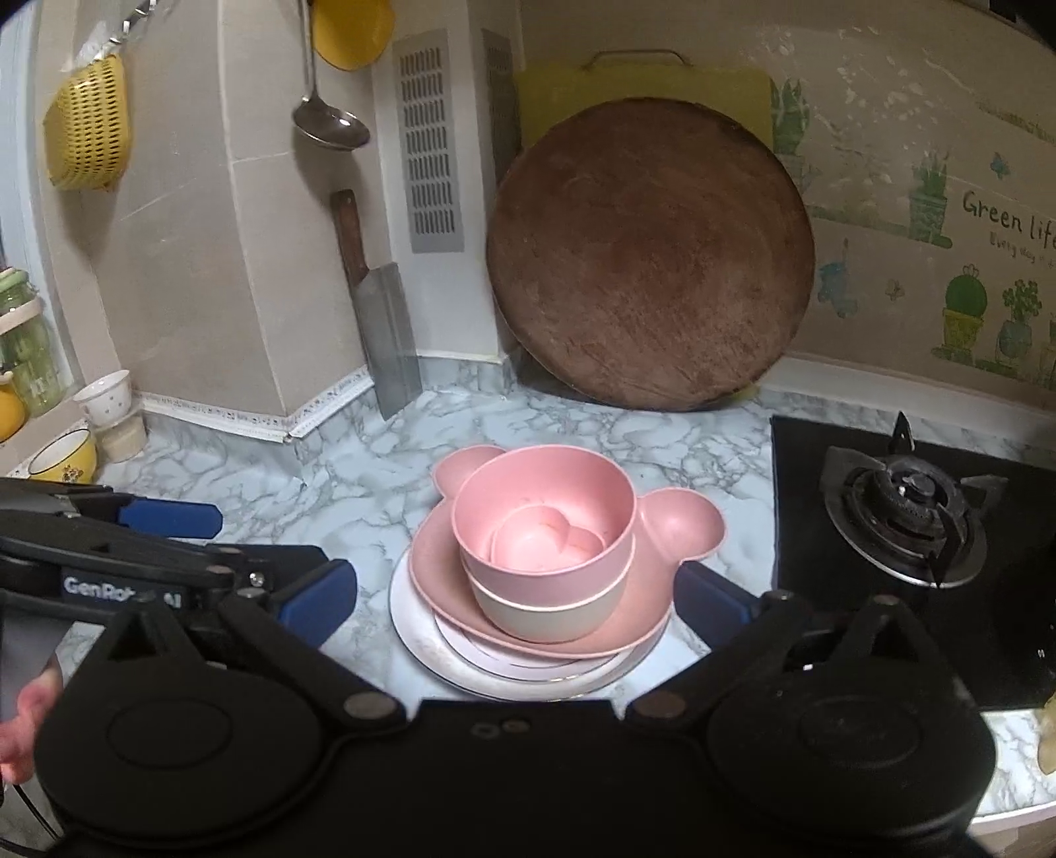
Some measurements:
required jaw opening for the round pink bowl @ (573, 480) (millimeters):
108
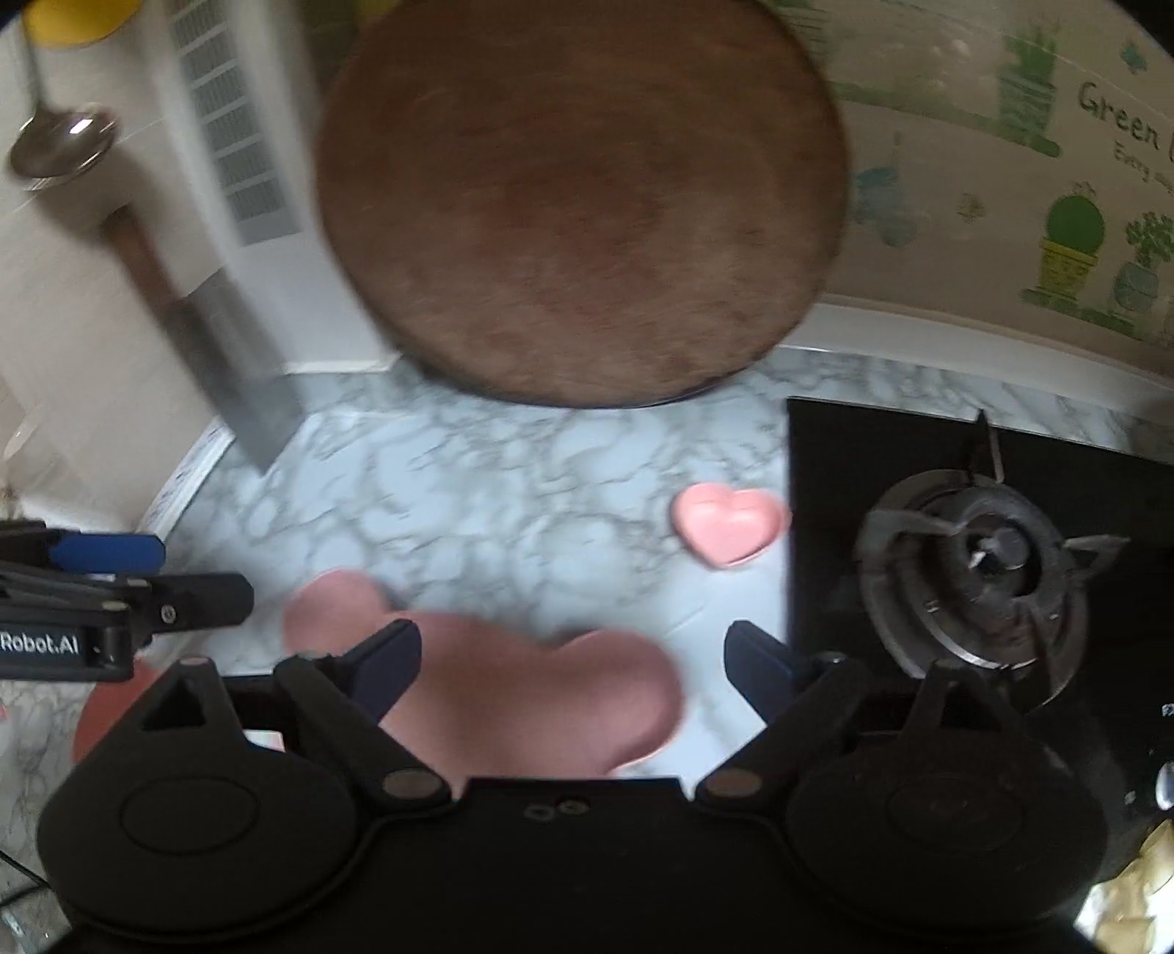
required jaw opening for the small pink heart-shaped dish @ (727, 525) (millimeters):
67
